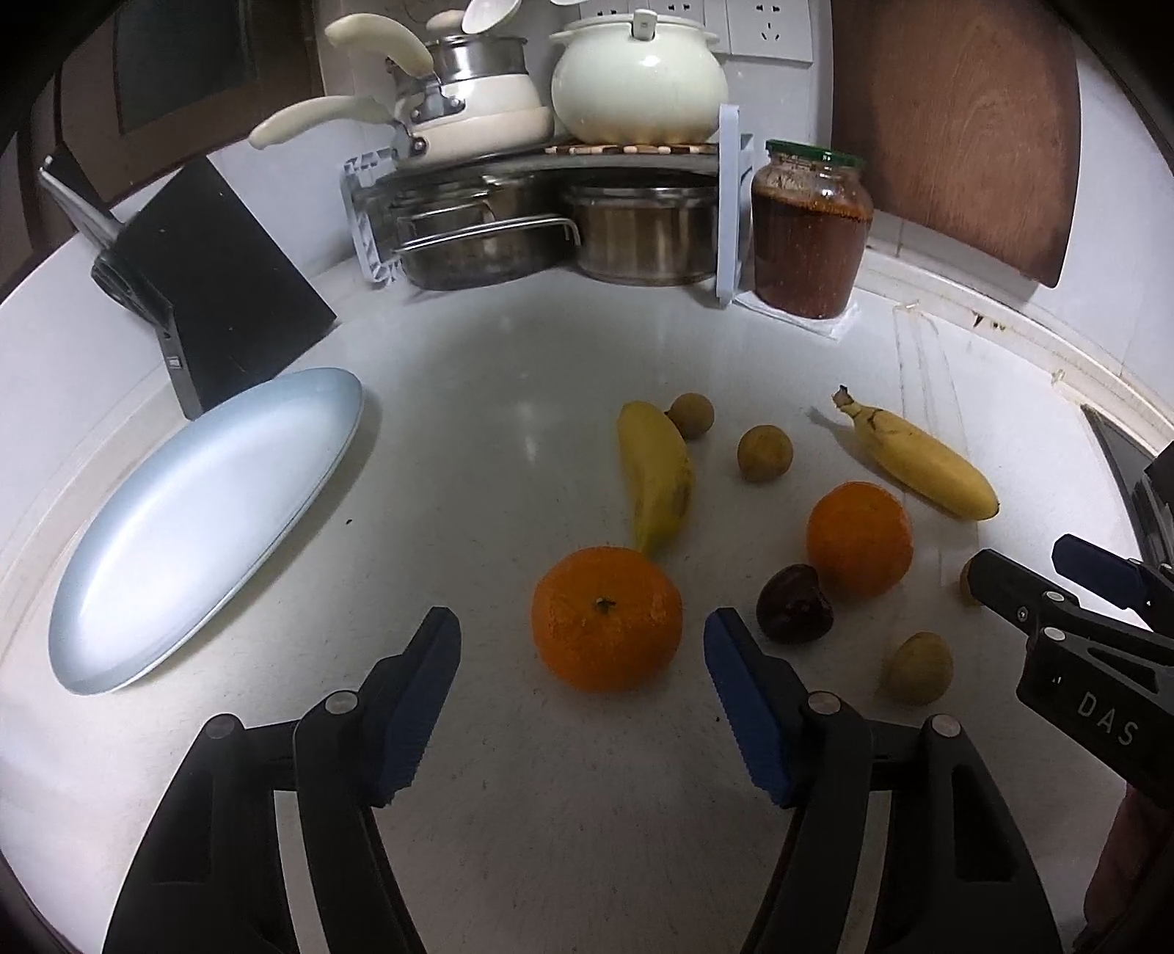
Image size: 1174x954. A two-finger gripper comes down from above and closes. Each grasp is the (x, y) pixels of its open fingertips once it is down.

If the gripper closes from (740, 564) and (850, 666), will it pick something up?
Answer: Yes

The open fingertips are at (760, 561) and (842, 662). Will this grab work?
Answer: Yes

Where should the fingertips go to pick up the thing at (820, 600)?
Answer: [[734, 584], [845, 654]]

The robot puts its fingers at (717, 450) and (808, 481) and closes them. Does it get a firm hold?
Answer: Yes

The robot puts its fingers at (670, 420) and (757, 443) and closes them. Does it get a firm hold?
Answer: No

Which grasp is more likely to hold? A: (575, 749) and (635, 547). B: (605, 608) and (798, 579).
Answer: A

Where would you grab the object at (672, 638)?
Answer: [[508, 645], [706, 630]]

